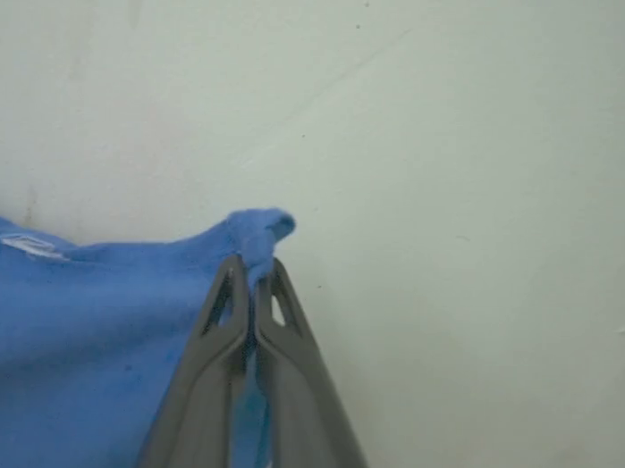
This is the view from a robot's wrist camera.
Please tell me the depth of the spot at x=84, y=158 as seen from the camera. ~14.0 cm
Determine whether the spot at x=224, y=365 is located at a distance greater than 20 cm from the camera. No
Which is at less depth: the spot at x=113, y=264 or the spot at x=441, y=442? The spot at x=113, y=264
I'm checking: the spot at x=14, y=279 further than 9 cm from the camera? Yes
The spot at x=578, y=169 — depth? ~14.2 cm
How far is it from the spot at x=84, y=158 over to the spot at x=378, y=147? ~9.8 cm
